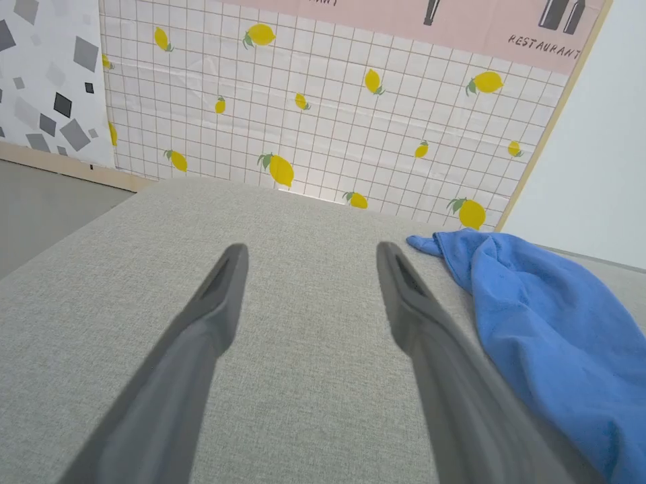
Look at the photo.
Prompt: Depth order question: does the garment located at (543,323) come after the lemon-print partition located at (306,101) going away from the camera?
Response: nope

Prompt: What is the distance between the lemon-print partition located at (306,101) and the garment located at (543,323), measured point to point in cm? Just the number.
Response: 78.8

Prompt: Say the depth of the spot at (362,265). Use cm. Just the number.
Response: 35.1

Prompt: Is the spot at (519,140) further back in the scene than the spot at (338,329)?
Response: yep

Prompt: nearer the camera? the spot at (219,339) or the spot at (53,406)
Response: spot at (219,339)

